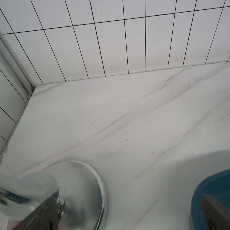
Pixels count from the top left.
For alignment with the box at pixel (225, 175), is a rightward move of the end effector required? Yep
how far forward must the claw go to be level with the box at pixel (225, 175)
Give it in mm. 81 millimetres.
